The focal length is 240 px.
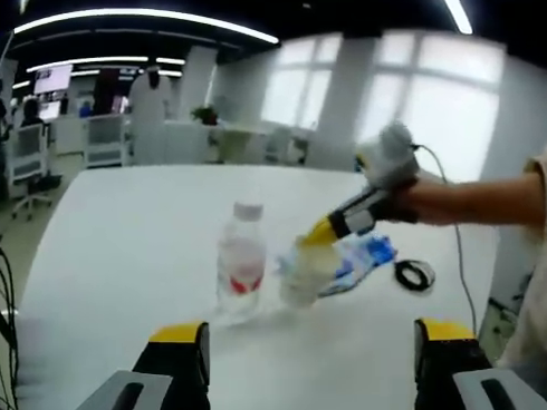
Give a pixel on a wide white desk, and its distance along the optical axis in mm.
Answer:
[126,237], 439 mm

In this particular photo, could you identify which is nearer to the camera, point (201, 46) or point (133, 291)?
point (133, 291)

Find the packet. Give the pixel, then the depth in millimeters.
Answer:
[362, 257], 504 millimeters

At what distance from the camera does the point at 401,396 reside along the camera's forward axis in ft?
0.658

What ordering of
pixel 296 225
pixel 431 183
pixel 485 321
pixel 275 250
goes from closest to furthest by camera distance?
pixel 431 183
pixel 275 250
pixel 296 225
pixel 485 321

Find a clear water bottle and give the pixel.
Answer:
[242, 259]

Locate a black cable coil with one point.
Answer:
(413,275)

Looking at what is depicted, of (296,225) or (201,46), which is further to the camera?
(201,46)

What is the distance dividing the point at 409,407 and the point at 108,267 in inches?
20.41

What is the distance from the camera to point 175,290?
1.120ft

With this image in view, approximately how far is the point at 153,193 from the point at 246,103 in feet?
15.956

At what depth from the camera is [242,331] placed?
0.964ft

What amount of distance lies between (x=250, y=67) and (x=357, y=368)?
579.2 centimetres

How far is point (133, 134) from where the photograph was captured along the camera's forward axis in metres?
2.182

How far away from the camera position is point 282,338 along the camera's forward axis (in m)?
0.293

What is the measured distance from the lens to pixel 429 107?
81.20 inches

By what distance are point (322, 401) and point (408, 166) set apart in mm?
305

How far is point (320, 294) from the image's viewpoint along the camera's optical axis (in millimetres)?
388

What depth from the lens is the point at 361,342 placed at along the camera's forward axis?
0.971ft

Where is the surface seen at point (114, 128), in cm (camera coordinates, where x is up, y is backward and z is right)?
(77.3, -187.5, -159.5)

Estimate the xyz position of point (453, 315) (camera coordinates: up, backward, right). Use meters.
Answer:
(-0.233, -0.355, 0.378)

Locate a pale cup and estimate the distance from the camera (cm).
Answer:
(306, 273), 27.0 cm
